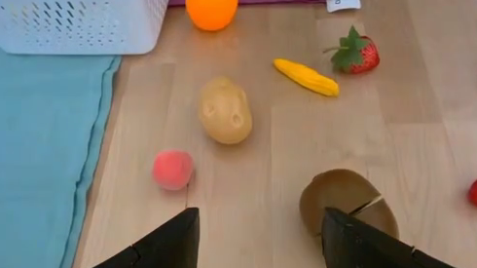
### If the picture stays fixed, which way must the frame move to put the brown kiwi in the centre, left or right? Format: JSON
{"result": "right"}

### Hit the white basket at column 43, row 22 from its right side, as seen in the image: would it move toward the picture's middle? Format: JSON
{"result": "no"}

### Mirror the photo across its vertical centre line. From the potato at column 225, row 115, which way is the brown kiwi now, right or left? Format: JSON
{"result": "left"}

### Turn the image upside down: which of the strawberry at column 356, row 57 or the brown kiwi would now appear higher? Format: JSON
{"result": "the brown kiwi"}

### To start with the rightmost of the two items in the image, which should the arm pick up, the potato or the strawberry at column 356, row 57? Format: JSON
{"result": "the strawberry"}

